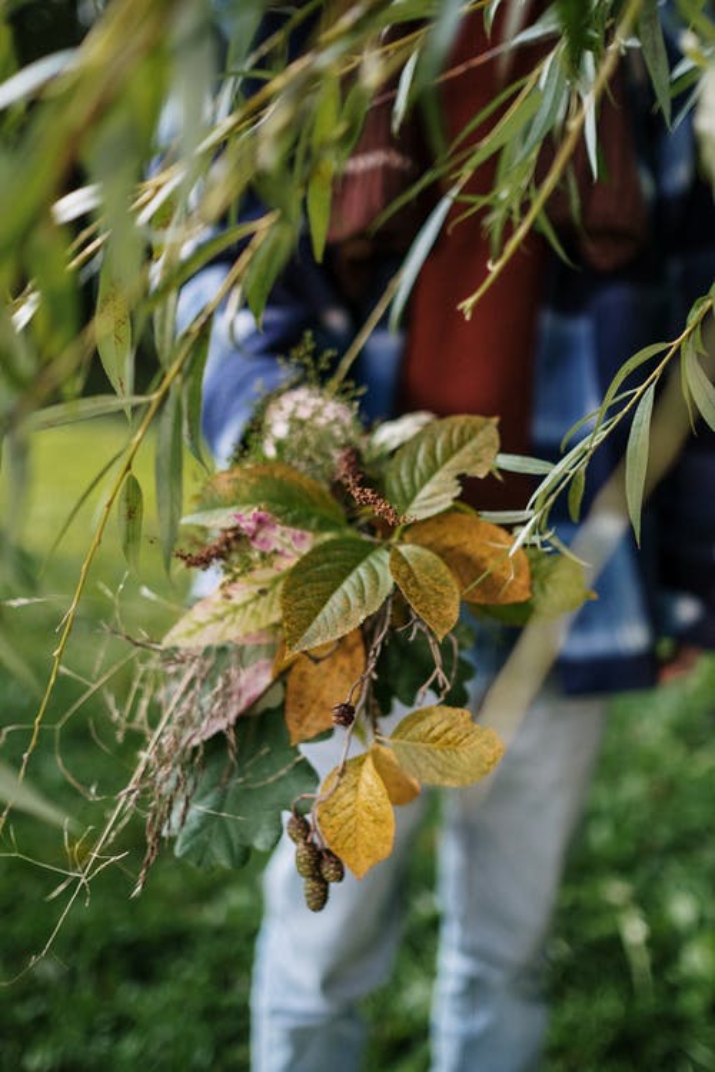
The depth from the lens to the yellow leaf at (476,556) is 1.031 m.
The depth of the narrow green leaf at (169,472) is 0.918 m.
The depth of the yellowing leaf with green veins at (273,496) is 1.041 m.
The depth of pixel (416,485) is 1.047 m.
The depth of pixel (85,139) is 0.674 m.
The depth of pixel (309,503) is 1.050 m.
